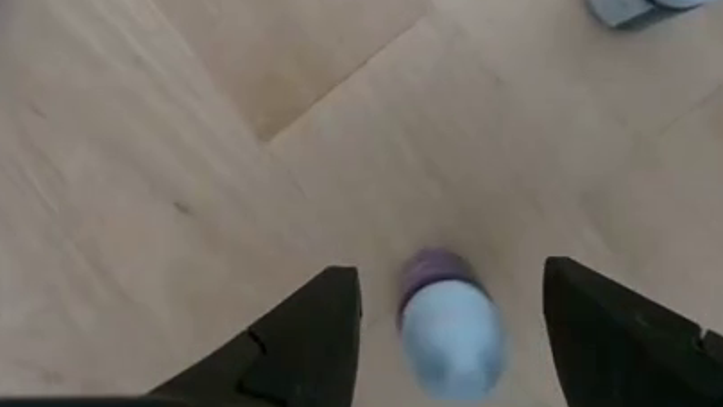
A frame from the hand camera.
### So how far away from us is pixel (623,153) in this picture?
4.8 inches

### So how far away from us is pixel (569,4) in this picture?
4.7 inches

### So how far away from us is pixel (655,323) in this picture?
2.9 inches

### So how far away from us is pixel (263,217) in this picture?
5.1 inches

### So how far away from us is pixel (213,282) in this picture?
5.2 inches

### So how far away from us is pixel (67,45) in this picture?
5.0 inches

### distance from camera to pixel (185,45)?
4.9 inches

